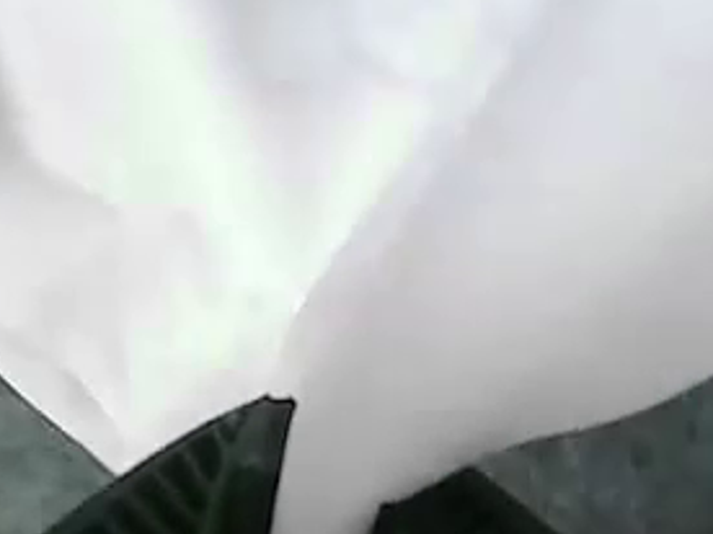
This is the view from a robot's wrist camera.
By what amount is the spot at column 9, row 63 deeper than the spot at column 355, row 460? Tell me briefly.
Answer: 0.068 metres behind.
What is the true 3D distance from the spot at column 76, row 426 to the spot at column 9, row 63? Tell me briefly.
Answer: About 0.072 metres apart.
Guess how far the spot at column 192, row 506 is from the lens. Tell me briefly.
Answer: Somewhere near 0.112 metres.
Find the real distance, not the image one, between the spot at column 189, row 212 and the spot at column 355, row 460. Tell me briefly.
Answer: Just about 0.074 metres.
